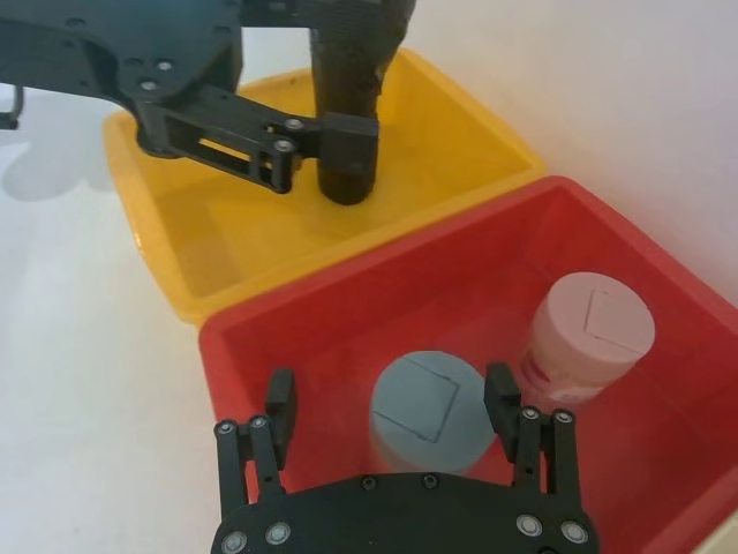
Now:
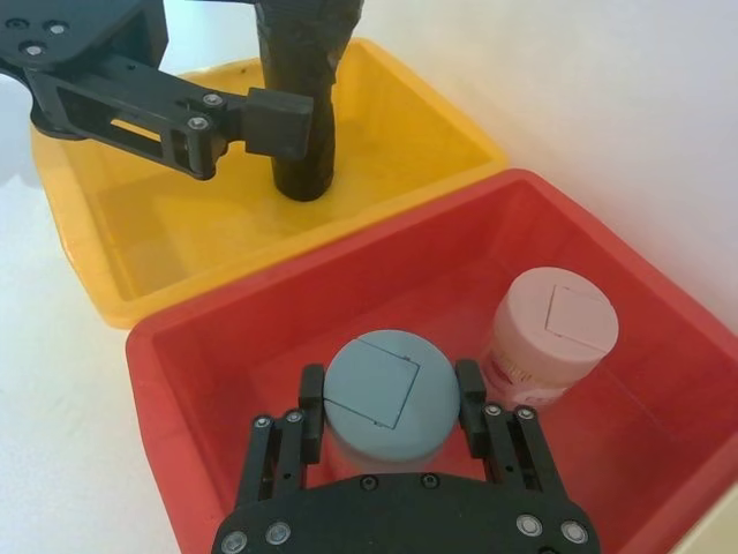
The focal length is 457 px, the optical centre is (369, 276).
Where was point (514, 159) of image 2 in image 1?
[551, 165]
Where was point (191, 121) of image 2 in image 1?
[277, 144]
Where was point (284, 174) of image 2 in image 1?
[328, 179]
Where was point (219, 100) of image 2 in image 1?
[300, 125]
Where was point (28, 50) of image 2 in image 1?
[143, 85]
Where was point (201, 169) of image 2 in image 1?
[281, 184]
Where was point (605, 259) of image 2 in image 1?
[642, 264]
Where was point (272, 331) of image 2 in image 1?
[323, 328]
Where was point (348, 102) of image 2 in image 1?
[389, 108]
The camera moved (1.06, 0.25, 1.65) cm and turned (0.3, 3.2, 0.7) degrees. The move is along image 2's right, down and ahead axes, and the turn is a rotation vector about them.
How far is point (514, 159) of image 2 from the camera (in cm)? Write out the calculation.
Same point in image 1: (551, 165)
Lens distortion: small
Corrected for the turn = (551, 165) rotated by (-0.3, -3.2, -0.7) degrees = (521, 168)
Parallax in y = 168 - 159 = 9 px, too small to triangulate
Estimated depth ≈ 34.4 cm
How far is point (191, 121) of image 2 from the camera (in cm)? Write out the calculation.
Same point in image 1: (277, 144)
Lens distortion: small
Corrected for the turn = (277, 144) rotated by (-0.3, -3.2, -0.7) degrees = (249, 146)
Parallax in x = 249 - 191 = 58 px
Pixels from centre = 249 - 369 = -120 px
Depth = (focal length * move right - pixels from centre * move ahead) / parallax = (457 * 1.06 - (-120) * 1.65) / 58 = (484.42 - (-198)) / 58 = 682.42 / 58 = 11.8 cm
